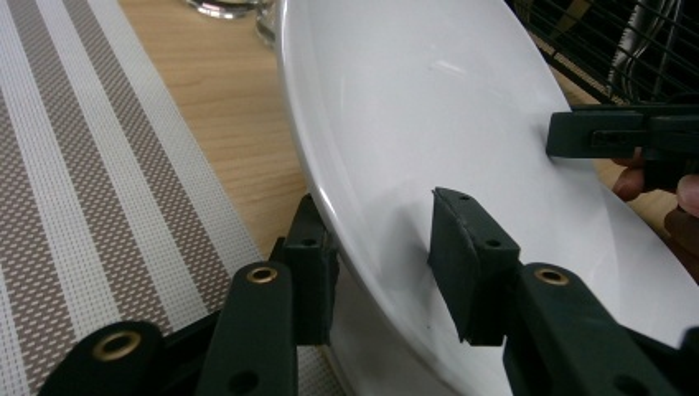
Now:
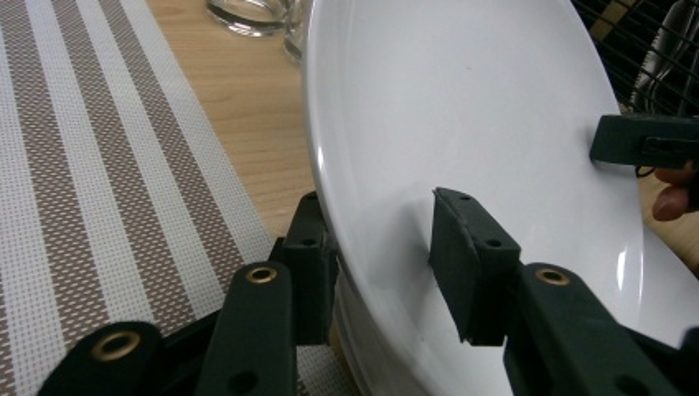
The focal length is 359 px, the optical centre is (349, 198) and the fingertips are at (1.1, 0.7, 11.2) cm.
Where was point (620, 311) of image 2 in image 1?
[603, 294]
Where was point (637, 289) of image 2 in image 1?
[613, 271]
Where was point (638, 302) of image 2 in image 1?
[618, 284]
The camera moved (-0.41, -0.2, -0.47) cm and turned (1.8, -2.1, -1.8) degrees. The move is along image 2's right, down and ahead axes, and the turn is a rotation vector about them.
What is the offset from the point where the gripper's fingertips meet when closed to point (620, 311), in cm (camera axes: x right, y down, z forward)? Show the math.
In image 1: (603, 294)
Lens distortion: small
Without the rotation = (603, 294) rotated by (-1.8, 2.1, 1.8) degrees = (622, 317)
Shift in y = 317 - 311 = 6 px, too small to triangulate
Depth: about 17.5 cm
Right of the camera: about 13.4 cm
Down from the camera: about 5.6 cm
From the fingertips = (right, down, depth) - fingertips = (13.4, 5.6, 17.5) - (1.1, 0.7, 11.2) = (12.3, 4.9, 6.3) cm
Is that point where the fingertips would close? no
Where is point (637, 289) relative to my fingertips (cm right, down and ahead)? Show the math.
In image 1: (613, 271)
Lens distortion: small
Without the rotation = (613, 271) rotated by (-1.8, 2.1, 1.8) degrees = (633, 294)
Shift in y = 294 - 289 = 5 px, too small to triangulate
Depth: about 18.2 cm
Right of the camera: about 14.8 cm
Down from the camera: about 4.7 cm
From the fingertips = (right, down, depth) - fingertips = (14.8, 4.7, 18.2) - (1.1, 0.7, 11.2) = (13.7, 4.0, 7.0) cm
Is that point where the fingertips would close? no
